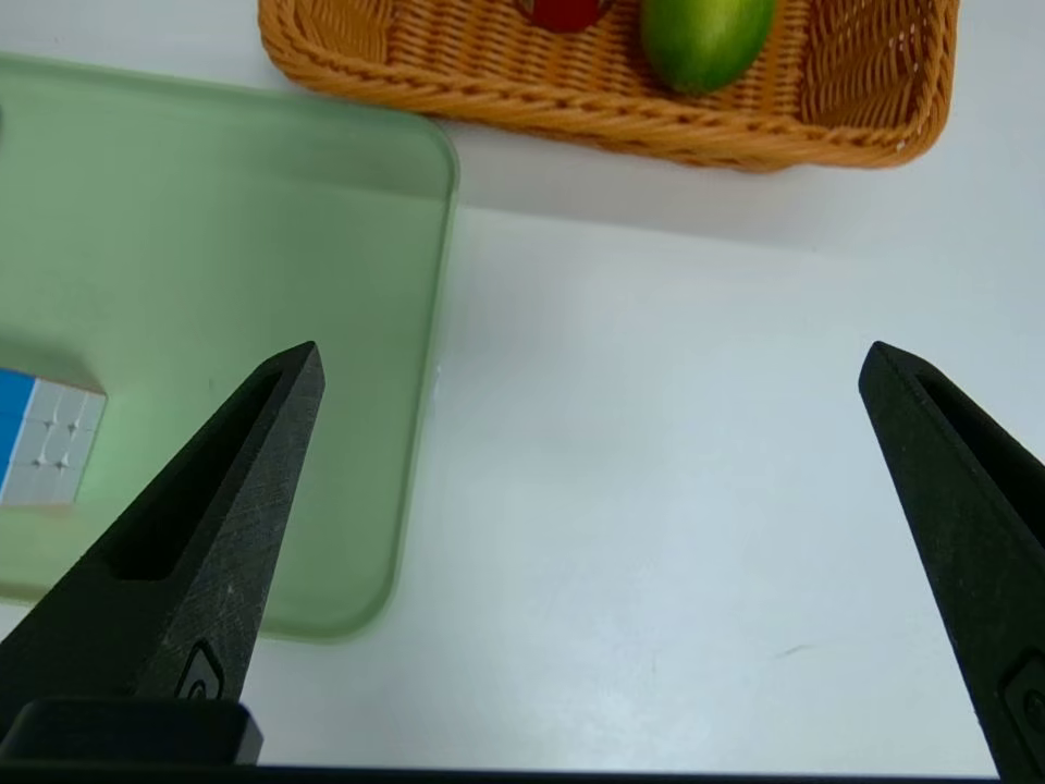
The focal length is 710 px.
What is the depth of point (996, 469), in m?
0.090
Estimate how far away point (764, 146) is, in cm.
29.4
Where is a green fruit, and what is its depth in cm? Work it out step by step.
Location: (703, 34)
Opposite edges: (643, 47), (761, 47)
Apparent size = 761 - 643 = 118 px
Real size ≈ 5.5 cm
Depth = focal length · real size / apparent size = 710 · 5.5 / 118 = 33.1 cm
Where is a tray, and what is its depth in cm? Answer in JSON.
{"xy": [200, 224], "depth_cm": 36.3}
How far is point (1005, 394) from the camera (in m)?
0.373
